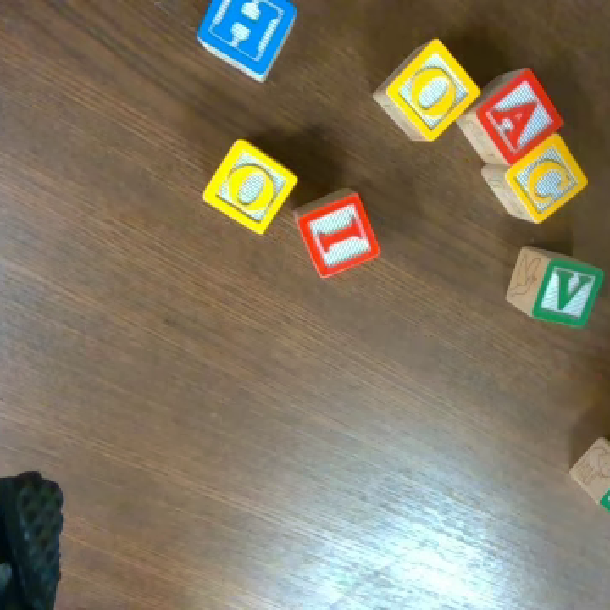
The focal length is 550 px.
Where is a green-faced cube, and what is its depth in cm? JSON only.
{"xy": [554, 287], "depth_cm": 26.3}
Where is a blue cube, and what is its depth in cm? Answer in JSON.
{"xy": [246, 27], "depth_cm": 21.7}
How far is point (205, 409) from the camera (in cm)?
29.6
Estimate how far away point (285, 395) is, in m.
0.299
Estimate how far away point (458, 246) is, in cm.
28.4
